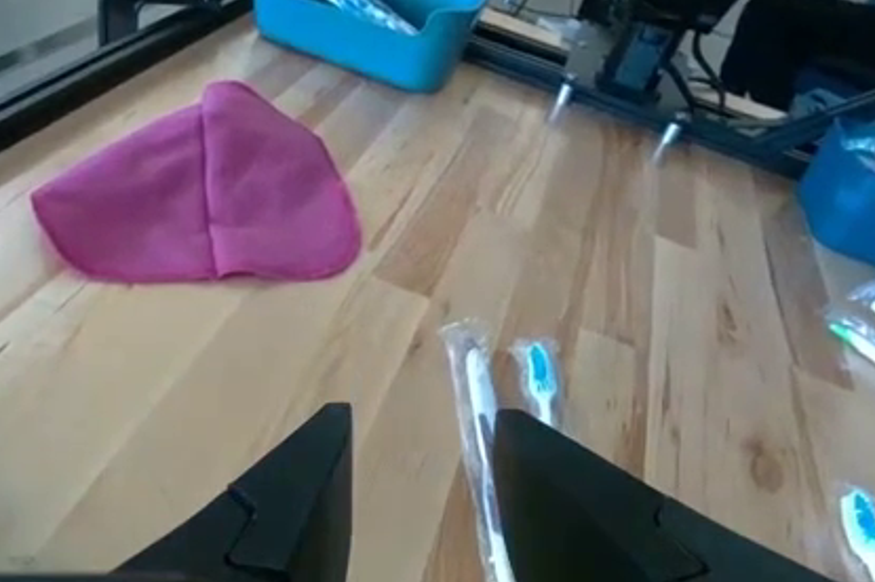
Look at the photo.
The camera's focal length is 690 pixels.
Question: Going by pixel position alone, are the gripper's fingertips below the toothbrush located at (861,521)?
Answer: No.

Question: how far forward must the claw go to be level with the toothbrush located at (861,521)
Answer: 17.8 centimeters.

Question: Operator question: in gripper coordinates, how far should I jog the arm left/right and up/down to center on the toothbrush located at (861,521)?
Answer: 22.9 centimeters right, 14.2 centimeters down.

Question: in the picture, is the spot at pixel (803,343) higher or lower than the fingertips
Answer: Higher.

